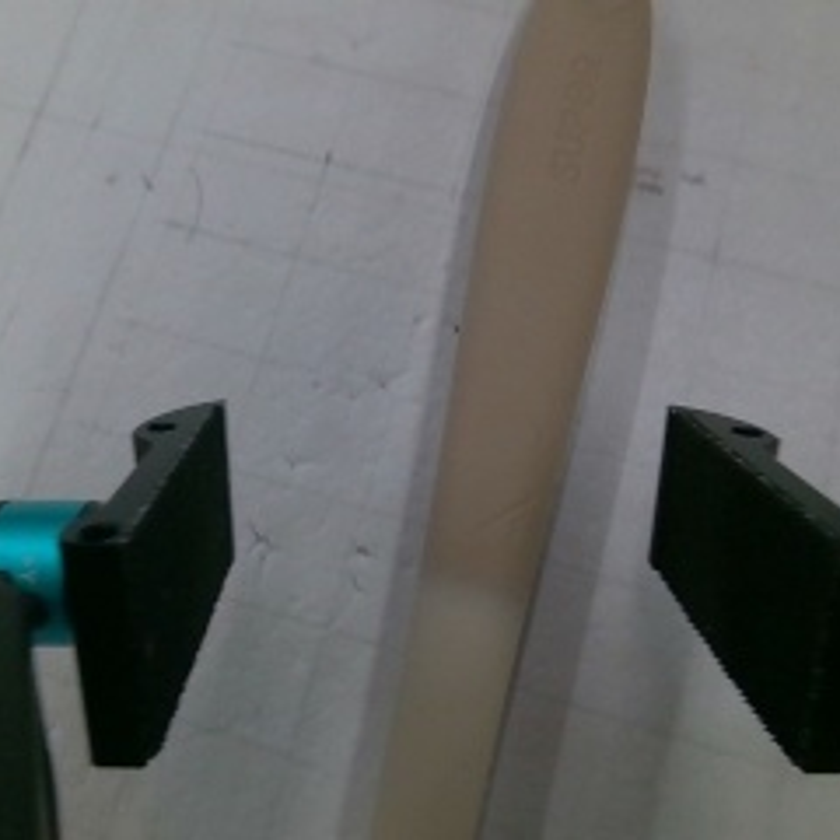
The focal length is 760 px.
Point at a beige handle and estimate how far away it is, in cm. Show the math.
Location: (565, 148)
Endpoints: (449, 408), (569, 429)
Size in the image = sqrt((569 - 449)^2 + (429 - 408)^2) = 122 px
Actual size ≈ 1.9 cm
Depth = focal length * actual size / size in the image = 760 * 1.9 / 122 = 11.8 cm
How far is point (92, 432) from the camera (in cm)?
12.7
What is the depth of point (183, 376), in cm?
12.9
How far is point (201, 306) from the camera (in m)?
0.132
